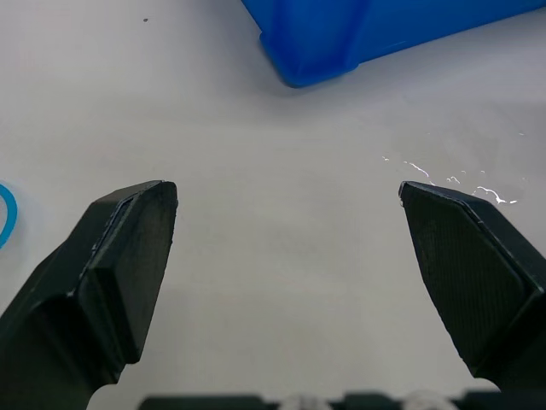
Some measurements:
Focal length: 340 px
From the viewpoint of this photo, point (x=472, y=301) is sixty-eight millimetres away.
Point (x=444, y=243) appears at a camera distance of seventy-seven millimetres.
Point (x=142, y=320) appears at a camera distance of seventy millimetres.
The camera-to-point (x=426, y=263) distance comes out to eighty-four millimetres.
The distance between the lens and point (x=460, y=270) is seventy-one millimetres.
